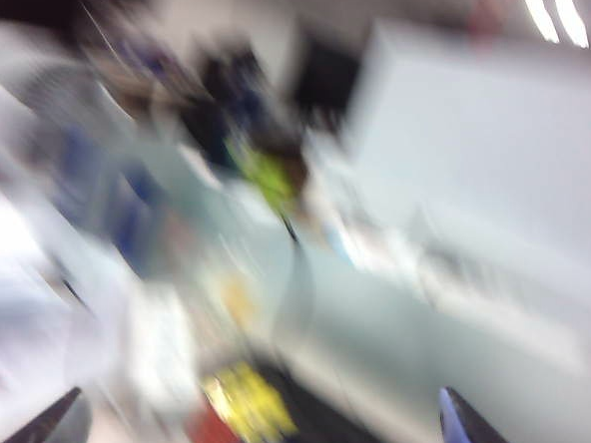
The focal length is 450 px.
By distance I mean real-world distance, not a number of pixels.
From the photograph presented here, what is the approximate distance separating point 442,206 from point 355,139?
0.638 ft

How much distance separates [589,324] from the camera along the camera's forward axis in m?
0.515

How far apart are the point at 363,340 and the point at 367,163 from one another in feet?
0.997

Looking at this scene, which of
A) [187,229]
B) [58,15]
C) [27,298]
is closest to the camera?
[27,298]

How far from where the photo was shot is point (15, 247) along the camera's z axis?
496 mm

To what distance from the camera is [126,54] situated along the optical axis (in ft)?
3.041

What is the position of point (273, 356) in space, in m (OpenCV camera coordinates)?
(-0.028, 0.167, 0.564)

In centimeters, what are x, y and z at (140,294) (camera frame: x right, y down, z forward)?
(-18.7, 8.9, 55.6)

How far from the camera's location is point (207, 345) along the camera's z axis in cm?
53.4

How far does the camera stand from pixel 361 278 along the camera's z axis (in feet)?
1.785

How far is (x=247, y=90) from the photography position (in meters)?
0.788

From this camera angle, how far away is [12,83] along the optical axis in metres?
0.641

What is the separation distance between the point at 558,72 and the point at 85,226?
0.618 metres

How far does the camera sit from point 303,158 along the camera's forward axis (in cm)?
85.3

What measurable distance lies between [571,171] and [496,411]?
288 millimetres

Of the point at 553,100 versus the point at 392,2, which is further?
the point at 392,2

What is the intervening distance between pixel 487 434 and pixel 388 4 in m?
1.070

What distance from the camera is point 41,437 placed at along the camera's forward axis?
0.259 ft

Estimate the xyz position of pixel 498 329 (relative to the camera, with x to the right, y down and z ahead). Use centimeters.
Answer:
(20.7, 11.0, 46.2)

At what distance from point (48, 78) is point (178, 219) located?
0.900ft

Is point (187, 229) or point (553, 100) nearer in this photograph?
point (553, 100)

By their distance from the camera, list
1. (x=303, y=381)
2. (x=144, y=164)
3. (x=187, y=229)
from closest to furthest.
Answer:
(x=303, y=381) → (x=144, y=164) → (x=187, y=229)

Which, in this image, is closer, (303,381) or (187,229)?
(303,381)
